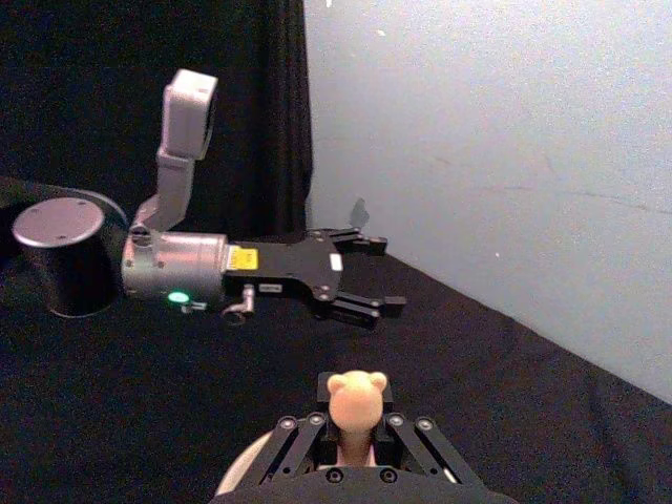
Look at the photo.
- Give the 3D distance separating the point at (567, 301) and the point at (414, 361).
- 19.5 cm.
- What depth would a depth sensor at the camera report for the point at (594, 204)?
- 43.0 cm.
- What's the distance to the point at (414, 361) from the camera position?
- 44.7 cm.
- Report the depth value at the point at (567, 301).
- 47.5 cm.
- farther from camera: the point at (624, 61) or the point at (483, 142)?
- The point at (483, 142).
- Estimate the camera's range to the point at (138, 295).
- 32.5 cm.
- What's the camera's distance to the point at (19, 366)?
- 40.6 cm.
